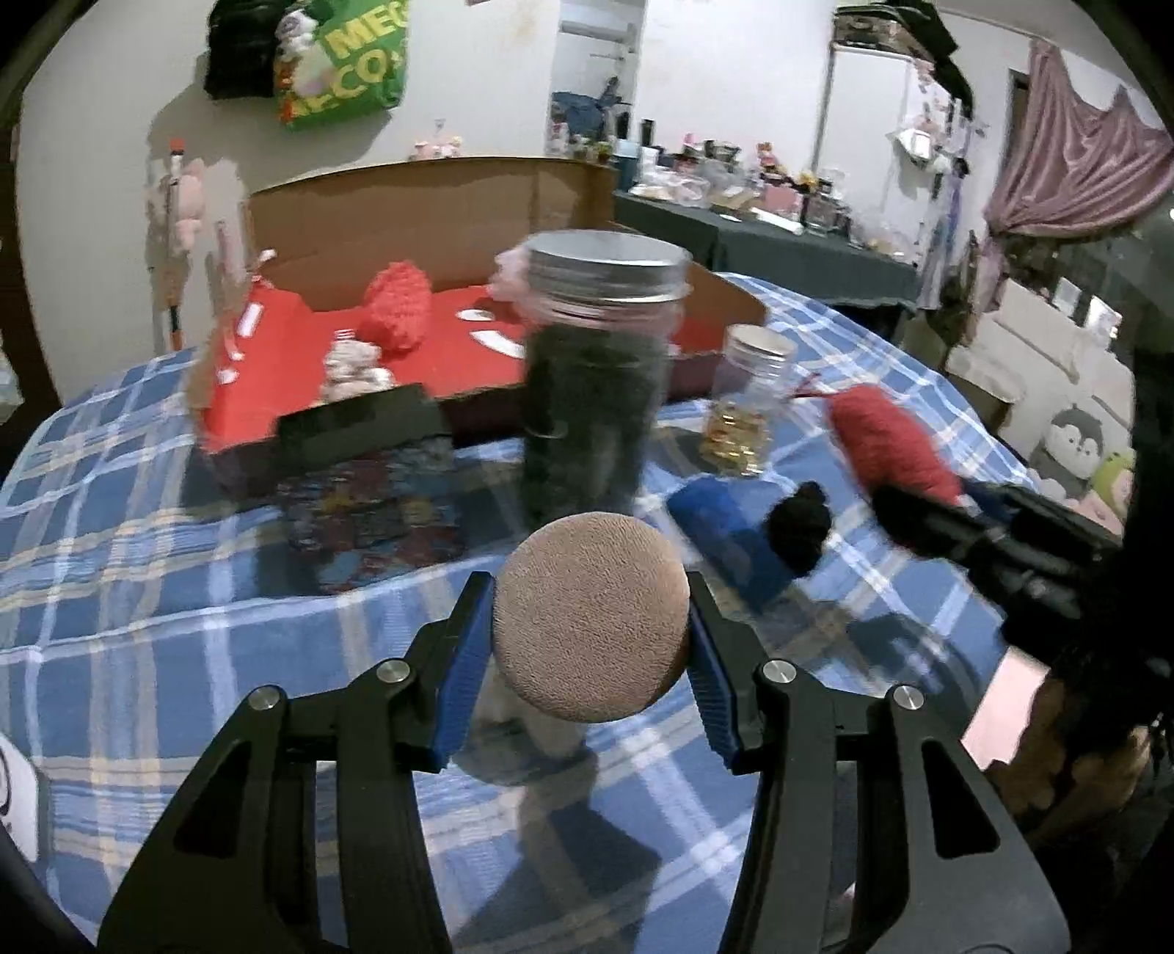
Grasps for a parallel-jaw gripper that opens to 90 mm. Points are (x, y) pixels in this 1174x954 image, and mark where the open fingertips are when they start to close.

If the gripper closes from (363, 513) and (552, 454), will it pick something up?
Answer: No

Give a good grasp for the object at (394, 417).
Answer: [[277, 514], [464, 462]]

